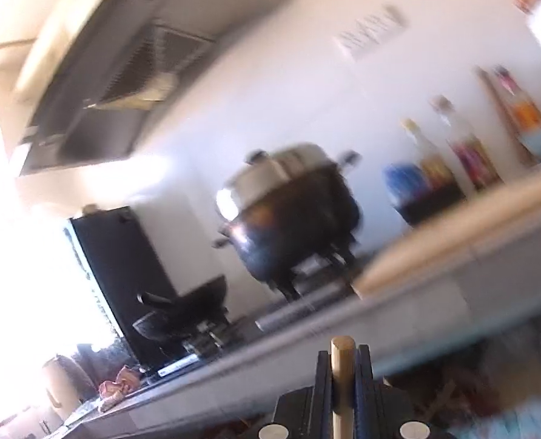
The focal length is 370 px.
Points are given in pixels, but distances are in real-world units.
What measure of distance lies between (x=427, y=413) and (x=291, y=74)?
97.2cm

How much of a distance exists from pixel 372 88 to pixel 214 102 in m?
0.534

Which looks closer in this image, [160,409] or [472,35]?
[160,409]

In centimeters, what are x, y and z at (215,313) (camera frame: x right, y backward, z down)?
(-15.3, -97.9, 24.8)

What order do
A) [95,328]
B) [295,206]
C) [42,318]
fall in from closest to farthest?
[295,206] < [95,328] < [42,318]

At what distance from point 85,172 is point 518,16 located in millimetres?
1760

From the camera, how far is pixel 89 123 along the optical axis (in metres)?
1.120

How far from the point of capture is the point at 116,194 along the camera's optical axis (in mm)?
1528

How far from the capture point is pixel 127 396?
915mm

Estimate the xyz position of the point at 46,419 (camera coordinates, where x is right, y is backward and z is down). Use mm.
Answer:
(-1035, -1248, 802)

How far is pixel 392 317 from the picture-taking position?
42.5cm

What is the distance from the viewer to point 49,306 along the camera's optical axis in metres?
1.547

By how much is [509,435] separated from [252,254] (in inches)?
22.12

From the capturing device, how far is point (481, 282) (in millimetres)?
365

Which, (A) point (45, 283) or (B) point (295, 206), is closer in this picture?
(B) point (295, 206)

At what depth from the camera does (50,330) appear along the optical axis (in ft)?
5.081

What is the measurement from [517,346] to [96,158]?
1.444 metres

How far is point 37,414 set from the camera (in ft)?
4.128

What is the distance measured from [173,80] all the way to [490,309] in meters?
1.055

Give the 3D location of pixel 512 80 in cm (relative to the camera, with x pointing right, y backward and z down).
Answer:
(55.4, -71.4, -35.9)

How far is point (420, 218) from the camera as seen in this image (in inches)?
28.92

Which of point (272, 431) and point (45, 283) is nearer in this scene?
point (272, 431)

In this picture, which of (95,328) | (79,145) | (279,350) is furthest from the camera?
(95,328)
